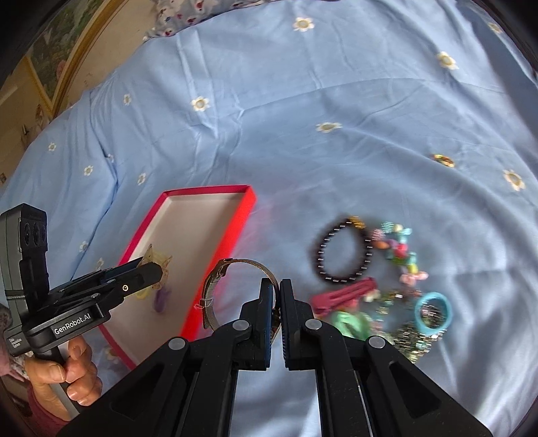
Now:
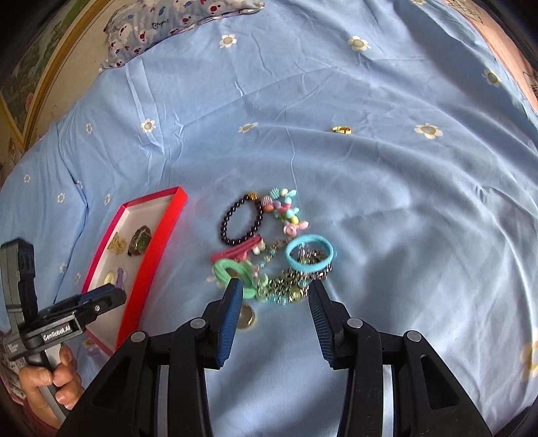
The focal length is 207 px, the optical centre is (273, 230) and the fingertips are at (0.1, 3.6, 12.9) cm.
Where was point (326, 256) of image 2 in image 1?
[444, 317]
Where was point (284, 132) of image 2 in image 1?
[382, 146]
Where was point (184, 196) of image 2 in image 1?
[252, 198]
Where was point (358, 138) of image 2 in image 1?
[463, 177]
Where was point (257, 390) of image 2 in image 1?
out of view
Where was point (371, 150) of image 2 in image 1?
[479, 196]
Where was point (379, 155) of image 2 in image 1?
[486, 204]
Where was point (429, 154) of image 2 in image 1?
[519, 211]
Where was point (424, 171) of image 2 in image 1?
[520, 233]
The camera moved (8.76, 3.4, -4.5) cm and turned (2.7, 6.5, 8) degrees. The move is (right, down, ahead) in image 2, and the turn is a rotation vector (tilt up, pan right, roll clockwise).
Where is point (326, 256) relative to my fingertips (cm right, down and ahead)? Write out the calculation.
Same point in image 1: (444, 317)
Lens distortion: too large to triangulate
Depth ≈ 17.2 cm
Right of the camera = (x - centre x) · depth / focal length = (326 - 273) · 17.2 / 207 = 4.4 cm
Down from the camera = (y - centre y) · depth / focal length = (256 - 230) · 17.2 / 207 = 2.2 cm
Offset = (right, down, depth) - fingertips = (4.4, 2.2, 17.2) - (0.1, 3.6, 12.9) = (4.3, -1.4, 4.3) cm
Would the fingertips close on that exact spot? no
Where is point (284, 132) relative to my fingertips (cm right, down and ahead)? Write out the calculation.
Same point in image 1: (382, 146)
Lens distortion: too large to triangulate
Depth ≈ 30.9 cm
Right of the camera ≈ 1.8 cm
Down from the camera ≈ -15.9 cm
Offset = (right, down, depth) - fingertips = (1.8, -15.9, 30.9) - (0.1, 3.6, 12.9) = (1.7, -19.5, 18.0) cm
Would the fingertips close on that exact spot? no
